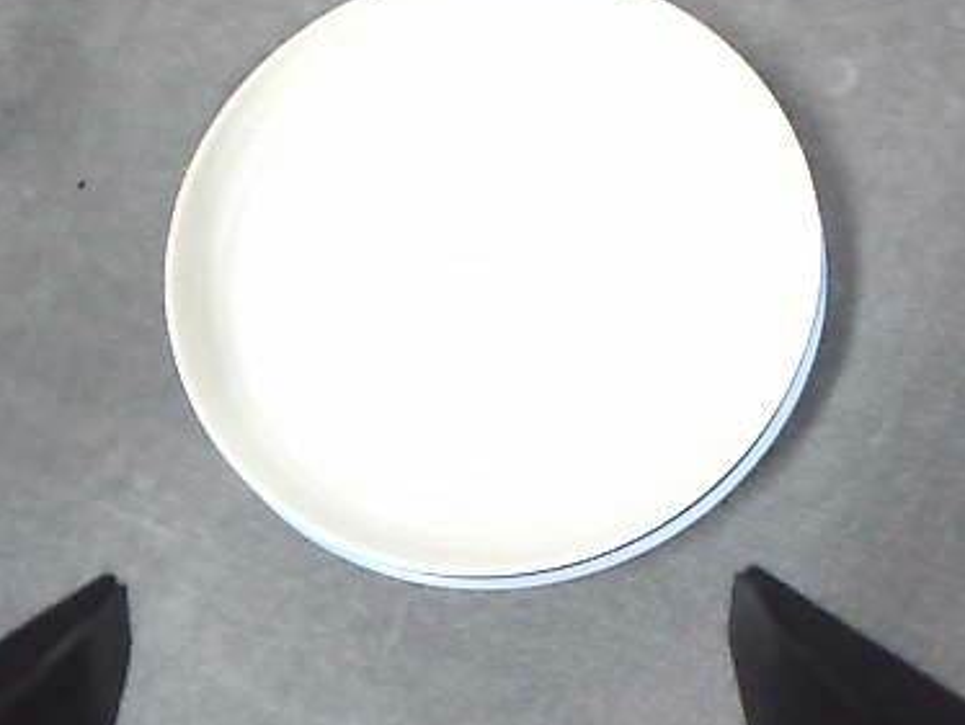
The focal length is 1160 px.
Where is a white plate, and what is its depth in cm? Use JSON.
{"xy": [499, 259], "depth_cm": 39.1}
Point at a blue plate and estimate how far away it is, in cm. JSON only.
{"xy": [790, 383], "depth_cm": 33.4}
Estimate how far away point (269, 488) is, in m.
0.351
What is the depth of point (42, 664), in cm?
10.0
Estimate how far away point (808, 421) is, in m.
0.355
